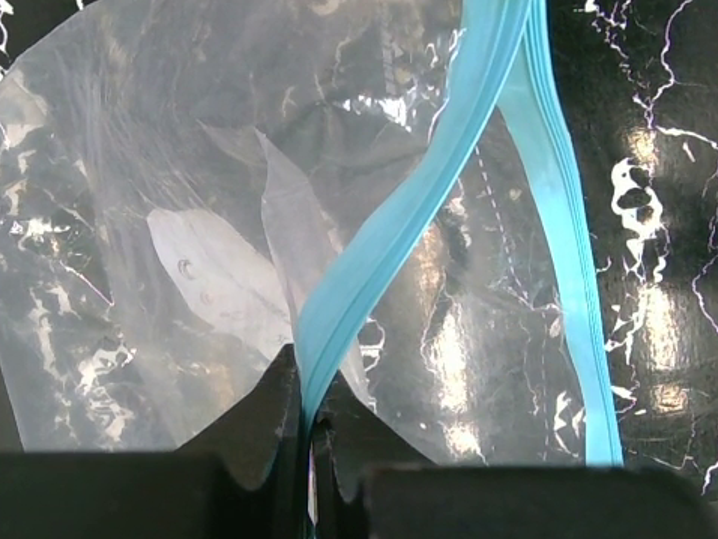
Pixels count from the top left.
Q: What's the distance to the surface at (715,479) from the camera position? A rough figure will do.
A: around 4 cm
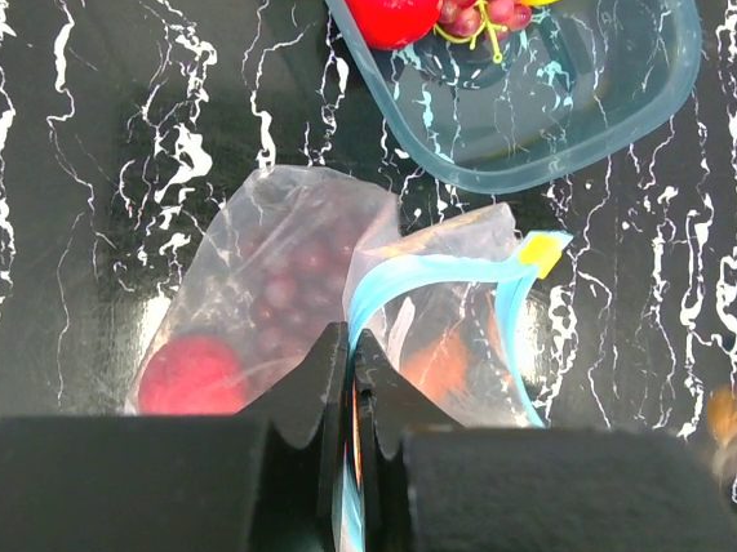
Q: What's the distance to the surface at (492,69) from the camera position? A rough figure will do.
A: around 41 cm
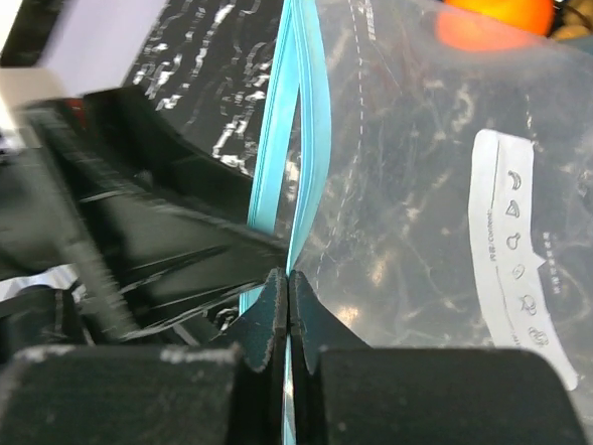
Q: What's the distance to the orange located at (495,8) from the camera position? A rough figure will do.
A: around 27 cm
